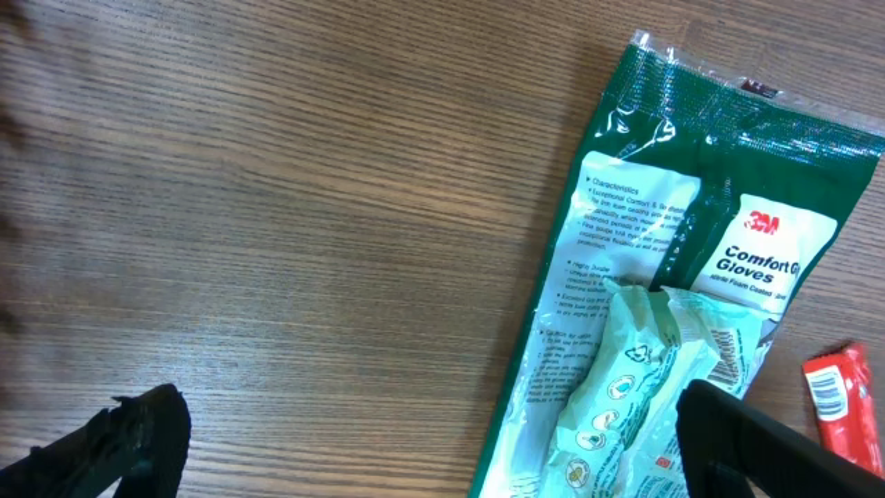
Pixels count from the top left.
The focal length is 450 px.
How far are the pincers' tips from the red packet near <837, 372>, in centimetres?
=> Approx. 26.4cm
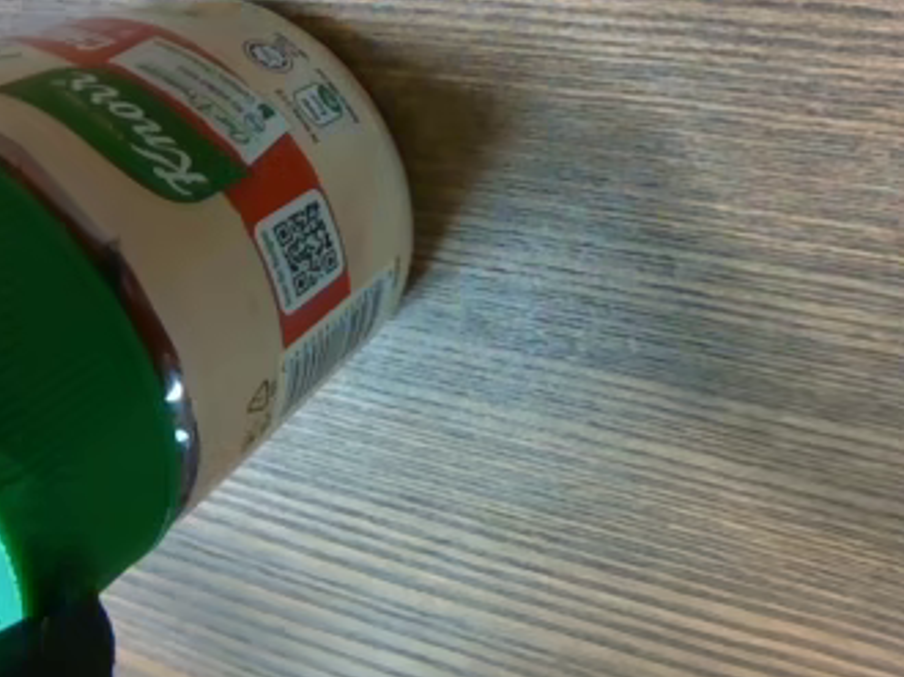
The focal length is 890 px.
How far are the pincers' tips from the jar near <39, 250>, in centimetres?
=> Approx. 6.5cm
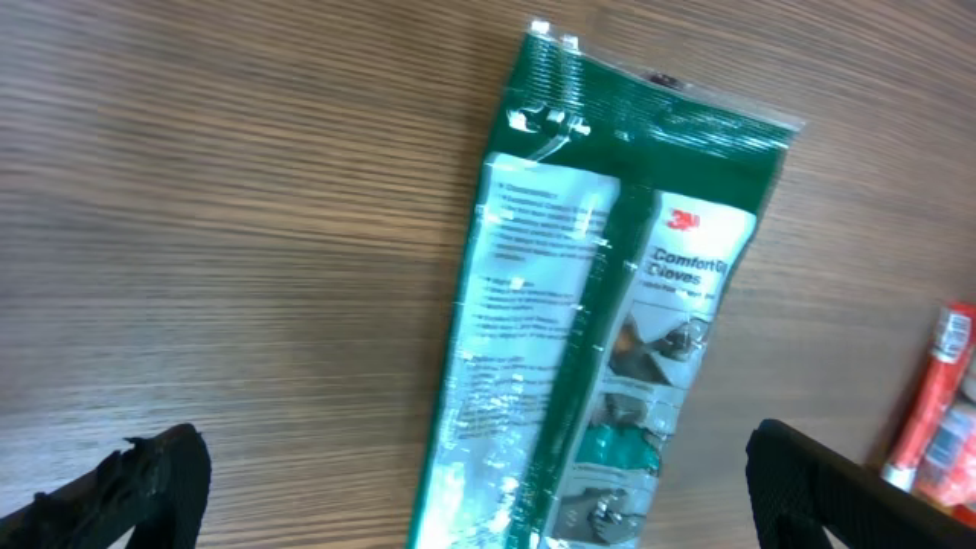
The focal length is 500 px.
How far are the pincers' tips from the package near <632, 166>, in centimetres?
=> Approx. 13.5cm
